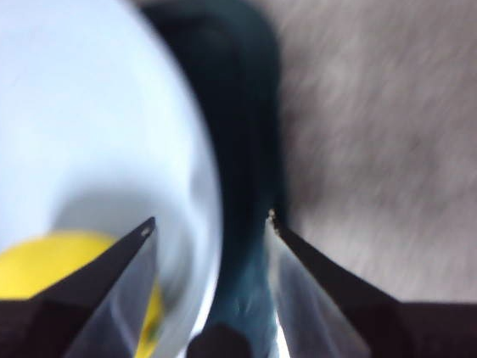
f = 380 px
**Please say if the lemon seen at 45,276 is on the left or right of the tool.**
Left

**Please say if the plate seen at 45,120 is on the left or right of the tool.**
Left

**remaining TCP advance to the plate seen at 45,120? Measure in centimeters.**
6.1 centimetres

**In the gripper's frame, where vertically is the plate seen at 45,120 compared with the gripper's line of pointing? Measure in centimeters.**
2.4 centimetres up

